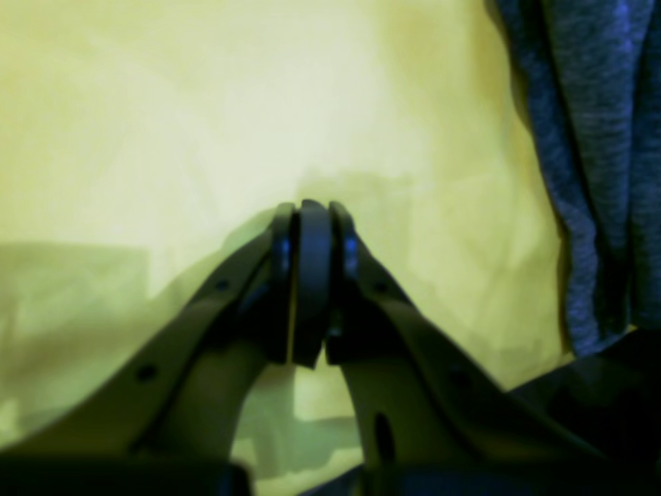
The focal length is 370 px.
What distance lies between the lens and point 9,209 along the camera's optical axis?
0.327 ft

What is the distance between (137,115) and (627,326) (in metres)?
0.24

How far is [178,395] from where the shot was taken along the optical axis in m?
0.06

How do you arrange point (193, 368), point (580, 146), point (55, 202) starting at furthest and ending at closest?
point (580, 146) > point (55, 202) > point (193, 368)

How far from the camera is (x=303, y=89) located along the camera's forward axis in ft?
0.41

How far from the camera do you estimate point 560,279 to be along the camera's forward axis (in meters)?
0.19

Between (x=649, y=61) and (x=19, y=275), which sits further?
(x=649, y=61)

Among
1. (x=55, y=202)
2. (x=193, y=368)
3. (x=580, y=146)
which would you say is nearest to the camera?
(x=193, y=368)

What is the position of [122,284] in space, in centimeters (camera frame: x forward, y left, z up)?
(11.5, 6.6, -1.1)

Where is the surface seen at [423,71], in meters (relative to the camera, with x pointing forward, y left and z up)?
(0.139, -0.034, 0.065)

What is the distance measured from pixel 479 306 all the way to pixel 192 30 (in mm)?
153

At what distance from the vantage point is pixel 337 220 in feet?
0.33

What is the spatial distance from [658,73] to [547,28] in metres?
0.06

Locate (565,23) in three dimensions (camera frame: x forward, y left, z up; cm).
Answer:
(14.9, -9.1, 8.7)

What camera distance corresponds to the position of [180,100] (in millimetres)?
111

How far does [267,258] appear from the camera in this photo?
0.312 ft

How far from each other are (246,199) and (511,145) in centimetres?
11.4

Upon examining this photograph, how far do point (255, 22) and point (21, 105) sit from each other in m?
0.07

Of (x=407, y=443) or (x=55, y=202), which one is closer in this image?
(x=407, y=443)

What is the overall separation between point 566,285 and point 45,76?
223 millimetres

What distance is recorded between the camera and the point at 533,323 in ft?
0.61

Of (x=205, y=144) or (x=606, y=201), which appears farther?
(x=606, y=201)

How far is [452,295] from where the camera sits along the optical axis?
0.16 metres
